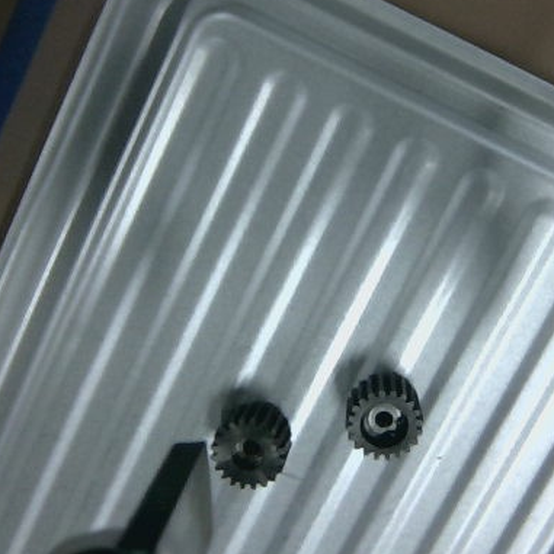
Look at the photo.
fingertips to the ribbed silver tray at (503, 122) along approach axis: 38 millimetres
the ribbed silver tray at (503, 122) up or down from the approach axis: up
